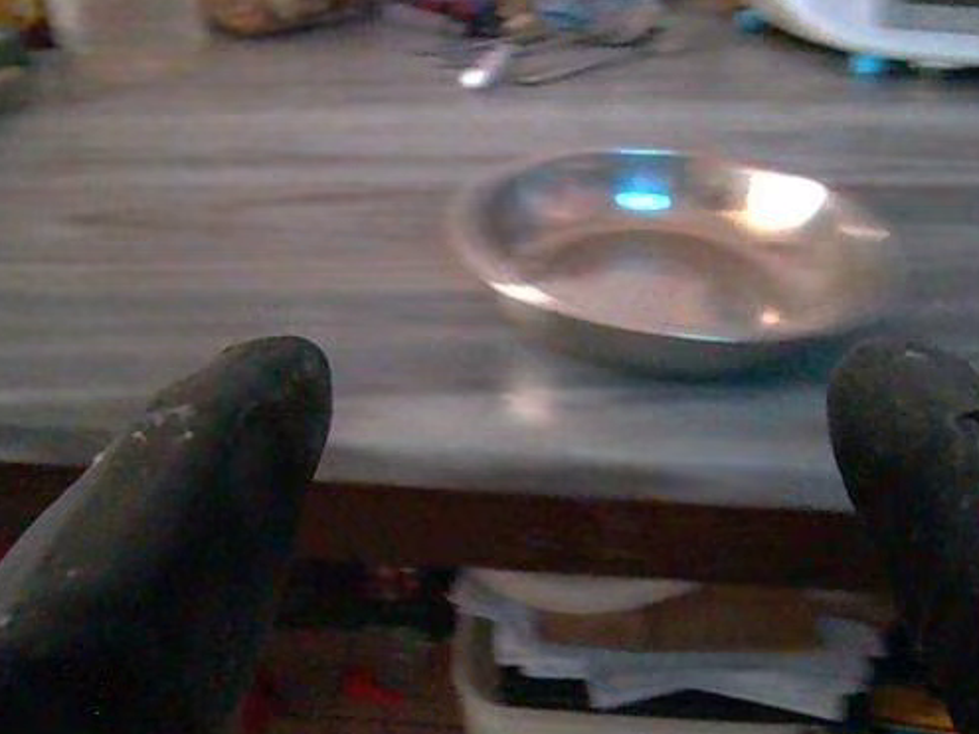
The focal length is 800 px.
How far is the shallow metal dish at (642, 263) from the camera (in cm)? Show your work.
True span ≈ 13.8 cm
Edge pixels: (467, 263), (896, 263)
Span in pixels = 896 - 467 = 429 px
Depth = focal length · true span / span in pixels = 800 · 13.8 / 429 = 25.7 cm
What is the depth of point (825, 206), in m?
0.282
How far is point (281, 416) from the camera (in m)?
0.084
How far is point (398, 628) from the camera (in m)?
0.896
